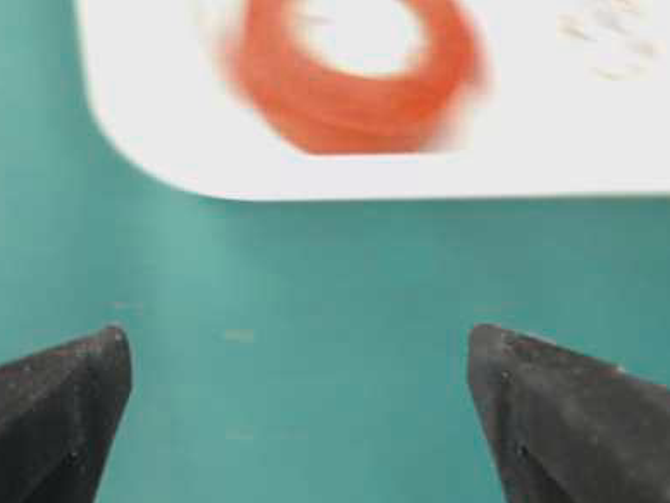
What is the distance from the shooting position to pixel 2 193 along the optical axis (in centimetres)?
29.9

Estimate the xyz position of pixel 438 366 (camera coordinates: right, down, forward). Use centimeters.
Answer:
(2.8, 3.1, 30.3)

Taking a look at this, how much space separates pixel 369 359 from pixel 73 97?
0.370 ft

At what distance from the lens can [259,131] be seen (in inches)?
12.84

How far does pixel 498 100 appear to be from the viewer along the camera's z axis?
35.0 centimetres

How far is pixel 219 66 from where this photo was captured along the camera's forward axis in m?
0.34

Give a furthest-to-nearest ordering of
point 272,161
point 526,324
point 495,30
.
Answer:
point 495,30 → point 526,324 → point 272,161

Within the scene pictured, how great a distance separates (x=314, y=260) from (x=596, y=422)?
205 millimetres

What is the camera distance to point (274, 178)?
0.897 ft

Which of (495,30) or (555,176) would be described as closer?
(555,176)

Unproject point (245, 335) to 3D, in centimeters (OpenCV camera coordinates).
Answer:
(-2.4, 2.2, 29.4)

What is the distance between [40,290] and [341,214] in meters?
0.09

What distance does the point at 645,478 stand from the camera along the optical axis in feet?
0.31

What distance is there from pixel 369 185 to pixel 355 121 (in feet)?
0.12

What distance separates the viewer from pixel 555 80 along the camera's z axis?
357mm

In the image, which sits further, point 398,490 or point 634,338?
point 634,338

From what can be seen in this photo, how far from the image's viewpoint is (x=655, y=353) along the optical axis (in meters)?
0.32

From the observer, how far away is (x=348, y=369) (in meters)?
0.30

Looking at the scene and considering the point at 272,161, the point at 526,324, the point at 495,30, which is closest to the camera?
the point at 272,161

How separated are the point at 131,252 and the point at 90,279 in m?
0.01

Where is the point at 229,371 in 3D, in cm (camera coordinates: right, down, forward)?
(-2.7, 3.1, 28.8)

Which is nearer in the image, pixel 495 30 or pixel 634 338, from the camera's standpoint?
pixel 634 338
